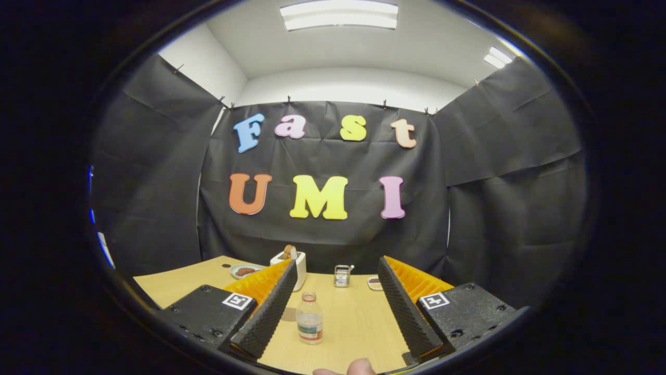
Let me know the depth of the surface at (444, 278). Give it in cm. Close to 85 centimeters.
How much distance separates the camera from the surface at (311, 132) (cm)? The surface at (311, 132) sits about 116 centimeters away.
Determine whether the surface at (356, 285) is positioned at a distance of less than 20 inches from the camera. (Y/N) N
